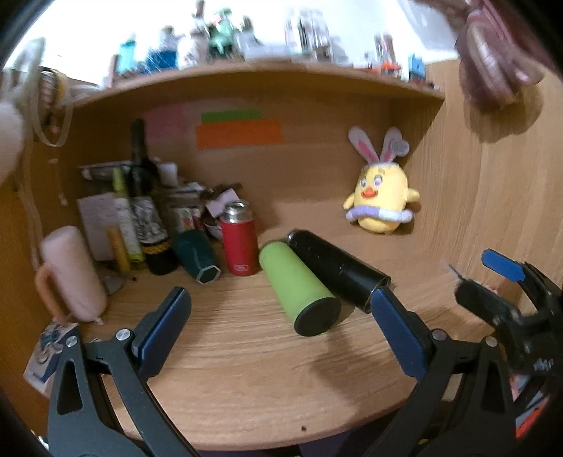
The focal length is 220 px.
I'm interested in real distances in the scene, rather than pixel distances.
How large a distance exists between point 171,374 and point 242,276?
0.221 m

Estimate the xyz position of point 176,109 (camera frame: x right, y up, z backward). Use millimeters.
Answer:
(-253, 286, -420)

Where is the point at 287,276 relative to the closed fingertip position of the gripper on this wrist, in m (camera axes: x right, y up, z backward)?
(0.009, -0.032, -0.162)

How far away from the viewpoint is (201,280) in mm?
347

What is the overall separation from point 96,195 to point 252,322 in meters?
0.386

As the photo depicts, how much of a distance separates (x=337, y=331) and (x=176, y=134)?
53.0cm

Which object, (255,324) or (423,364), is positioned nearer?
(423,364)

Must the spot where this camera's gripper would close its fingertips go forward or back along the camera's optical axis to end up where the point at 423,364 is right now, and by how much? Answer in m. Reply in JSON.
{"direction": "back", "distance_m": 0.077}

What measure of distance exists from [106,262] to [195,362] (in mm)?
350

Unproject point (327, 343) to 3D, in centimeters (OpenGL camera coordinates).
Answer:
(5.9, -15.0, -24.5)

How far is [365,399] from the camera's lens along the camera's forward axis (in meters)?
0.165

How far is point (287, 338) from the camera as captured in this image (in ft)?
0.846

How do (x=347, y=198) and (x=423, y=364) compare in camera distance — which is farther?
(x=347, y=198)

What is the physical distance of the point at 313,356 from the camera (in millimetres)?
229

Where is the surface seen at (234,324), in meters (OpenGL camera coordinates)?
(-0.067, -0.137, -0.279)

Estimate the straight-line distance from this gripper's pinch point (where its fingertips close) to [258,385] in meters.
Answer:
0.156

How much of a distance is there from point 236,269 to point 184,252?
0.099m

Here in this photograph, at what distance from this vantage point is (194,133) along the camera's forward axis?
45.7cm

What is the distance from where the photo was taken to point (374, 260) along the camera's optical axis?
0.417 metres

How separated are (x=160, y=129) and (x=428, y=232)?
0.703 metres

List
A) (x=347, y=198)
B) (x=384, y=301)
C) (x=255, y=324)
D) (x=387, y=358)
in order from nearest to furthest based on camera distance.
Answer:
(x=384, y=301) < (x=387, y=358) < (x=255, y=324) < (x=347, y=198)

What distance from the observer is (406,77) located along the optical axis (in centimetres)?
34.3

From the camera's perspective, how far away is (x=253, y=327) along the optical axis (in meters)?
0.276

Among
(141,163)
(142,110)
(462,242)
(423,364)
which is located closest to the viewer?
(423,364)

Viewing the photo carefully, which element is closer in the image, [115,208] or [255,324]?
[255,324]

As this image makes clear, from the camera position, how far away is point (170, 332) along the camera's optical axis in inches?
3.11

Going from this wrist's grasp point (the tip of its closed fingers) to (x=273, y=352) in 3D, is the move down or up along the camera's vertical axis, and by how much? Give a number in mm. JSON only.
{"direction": "down", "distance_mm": 120}
